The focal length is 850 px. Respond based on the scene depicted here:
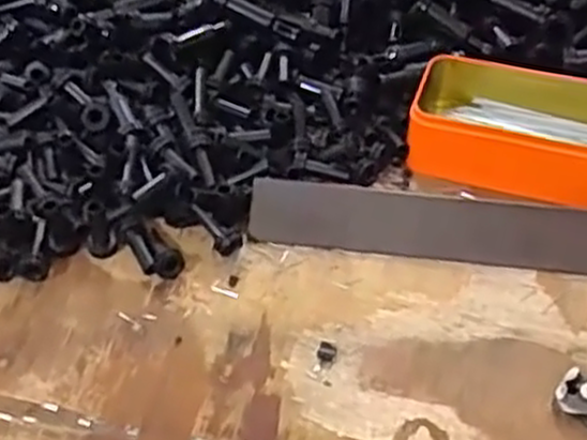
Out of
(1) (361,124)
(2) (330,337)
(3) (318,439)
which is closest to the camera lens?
(3) (318,439)

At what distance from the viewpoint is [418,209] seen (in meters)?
0.518

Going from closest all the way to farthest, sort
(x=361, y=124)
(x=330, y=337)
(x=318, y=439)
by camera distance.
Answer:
(x=318, y=439) → (x=330, y=337) → (x=361, y=124)

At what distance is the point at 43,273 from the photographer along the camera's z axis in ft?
1.616

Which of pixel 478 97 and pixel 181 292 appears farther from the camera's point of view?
pixel 478 97

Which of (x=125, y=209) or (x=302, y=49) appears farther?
(x=302, y=49)

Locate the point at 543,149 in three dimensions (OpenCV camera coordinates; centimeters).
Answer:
(15.7, -4.5, 53.7)

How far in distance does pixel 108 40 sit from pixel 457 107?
25.2 centimetres

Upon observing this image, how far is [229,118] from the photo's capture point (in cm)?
56.6

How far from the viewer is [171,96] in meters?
0.559

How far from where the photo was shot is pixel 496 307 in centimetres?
48.9

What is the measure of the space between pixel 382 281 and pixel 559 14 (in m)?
0.256

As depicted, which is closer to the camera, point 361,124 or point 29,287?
point 29,287

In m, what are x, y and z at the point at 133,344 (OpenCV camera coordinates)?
(-0.089, 0.069, 0.469)

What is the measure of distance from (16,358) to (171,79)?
0.211 metres

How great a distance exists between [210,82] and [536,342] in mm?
269

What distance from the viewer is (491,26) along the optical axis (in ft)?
2.073

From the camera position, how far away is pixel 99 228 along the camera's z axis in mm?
493

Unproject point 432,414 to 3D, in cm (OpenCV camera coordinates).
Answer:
(7.2, 10.1, 44.2)

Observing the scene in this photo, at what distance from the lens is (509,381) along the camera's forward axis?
1.499ft

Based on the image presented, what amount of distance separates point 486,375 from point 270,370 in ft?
0.381

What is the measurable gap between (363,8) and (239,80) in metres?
0.121

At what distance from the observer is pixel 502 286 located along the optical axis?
0.501 meters
